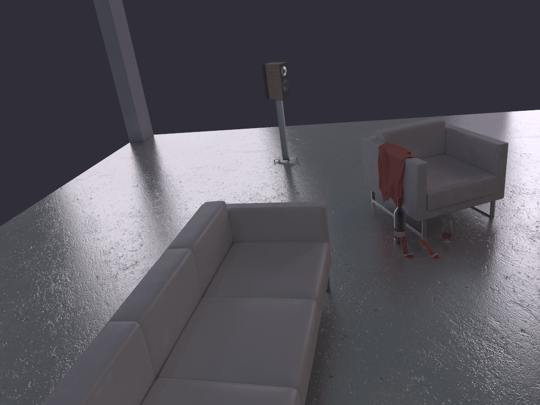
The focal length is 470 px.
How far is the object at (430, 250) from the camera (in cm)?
400.2
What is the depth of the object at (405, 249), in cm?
405.7
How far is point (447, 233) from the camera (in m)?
4.051
